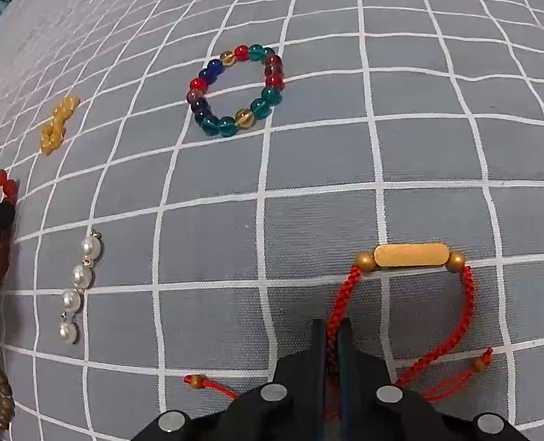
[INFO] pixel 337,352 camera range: 10.2 centimetres
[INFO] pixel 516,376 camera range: 9.0 centimetres
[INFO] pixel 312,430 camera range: 6.3 centimetres
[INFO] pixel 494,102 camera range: 13.3 centimetres
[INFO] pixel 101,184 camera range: 17.1 centimetres
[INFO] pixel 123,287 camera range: 14.2 centimetres
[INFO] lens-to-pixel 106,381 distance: 12.9 centimetres
